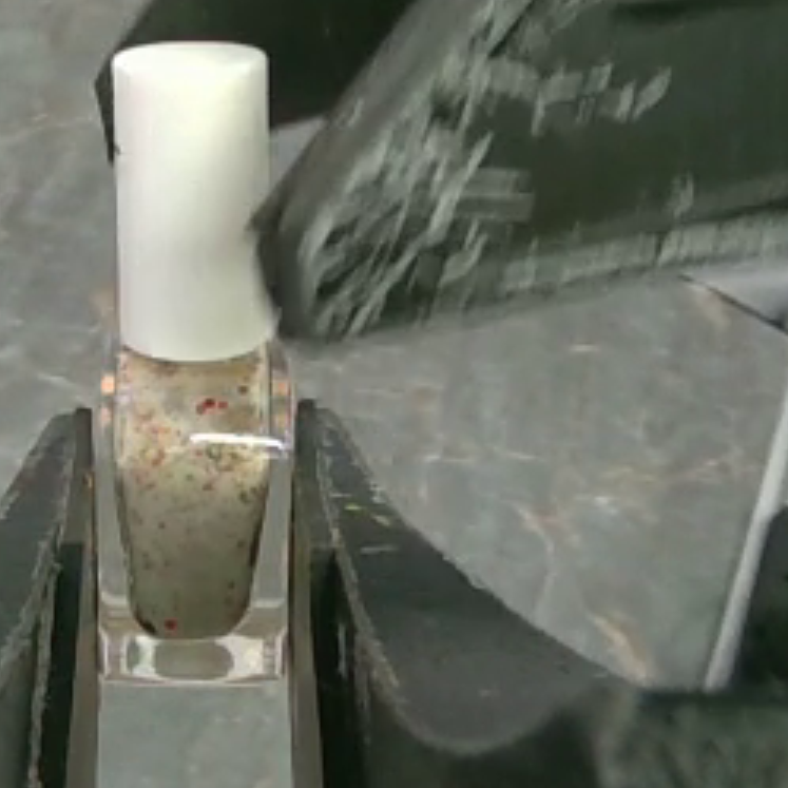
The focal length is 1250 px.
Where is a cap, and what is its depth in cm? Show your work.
Position in the image: (191, 162)
Endpoints: (189, 42), (193, 359)
Span in the image = √((193 − 189)² + (359 − 42)²) = 317 px
Actual span ≈ 3.1 cm
Depth = focal length × actual span / span in the image = 1250 × 3.1 / 317 = 12.2 cm
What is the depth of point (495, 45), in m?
0.096
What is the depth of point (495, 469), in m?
0.683
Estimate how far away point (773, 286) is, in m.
0.861
